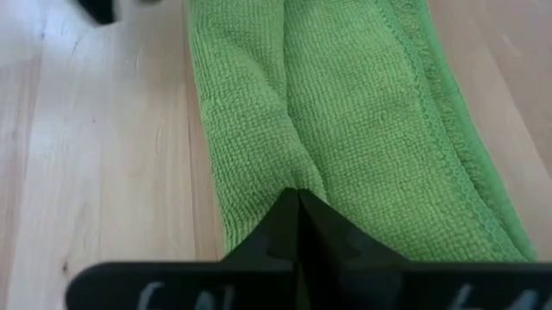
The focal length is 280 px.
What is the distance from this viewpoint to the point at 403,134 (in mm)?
109

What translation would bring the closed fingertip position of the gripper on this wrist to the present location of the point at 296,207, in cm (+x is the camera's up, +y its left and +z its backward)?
(0.3, 0.5, 2.5)

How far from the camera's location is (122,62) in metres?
0.154

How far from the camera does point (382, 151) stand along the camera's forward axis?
10.9 cm

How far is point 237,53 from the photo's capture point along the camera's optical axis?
119mm

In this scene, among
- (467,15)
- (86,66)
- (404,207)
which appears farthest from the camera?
(86,66)

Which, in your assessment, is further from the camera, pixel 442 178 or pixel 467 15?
pixel 467 15

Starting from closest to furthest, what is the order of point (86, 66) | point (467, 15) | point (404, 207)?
point (404, 207) < point (467, 15) < point (86, 66)

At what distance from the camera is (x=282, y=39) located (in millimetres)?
128

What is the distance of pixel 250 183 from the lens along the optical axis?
10.4 centimetres

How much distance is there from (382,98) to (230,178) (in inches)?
2.72

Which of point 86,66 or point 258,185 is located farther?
point 86,66

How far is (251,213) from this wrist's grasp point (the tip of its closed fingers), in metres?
0.021

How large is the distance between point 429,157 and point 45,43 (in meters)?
0.223

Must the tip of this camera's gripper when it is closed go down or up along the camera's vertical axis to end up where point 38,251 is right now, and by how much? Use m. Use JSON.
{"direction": "down", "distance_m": 0.028}

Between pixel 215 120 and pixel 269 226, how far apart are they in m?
0.056

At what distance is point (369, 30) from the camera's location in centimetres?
12.4

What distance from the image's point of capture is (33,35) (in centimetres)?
17.5

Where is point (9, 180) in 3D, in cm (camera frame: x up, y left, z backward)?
(-1.3, 14.5, -15.0)

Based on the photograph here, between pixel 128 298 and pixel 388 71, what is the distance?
0.384 feet

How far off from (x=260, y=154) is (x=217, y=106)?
27mm

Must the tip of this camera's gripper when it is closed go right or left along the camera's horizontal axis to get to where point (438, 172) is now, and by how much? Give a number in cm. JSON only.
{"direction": "right", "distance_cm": 4.9}

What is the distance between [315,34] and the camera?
0.130m

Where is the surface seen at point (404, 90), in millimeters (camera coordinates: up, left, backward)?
(26, -51, -113)

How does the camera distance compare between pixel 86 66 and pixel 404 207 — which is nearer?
pixel 404 207

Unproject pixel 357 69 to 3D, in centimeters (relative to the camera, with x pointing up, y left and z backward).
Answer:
(3.7, -3.5, -12.0)

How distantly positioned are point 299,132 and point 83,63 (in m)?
0.136
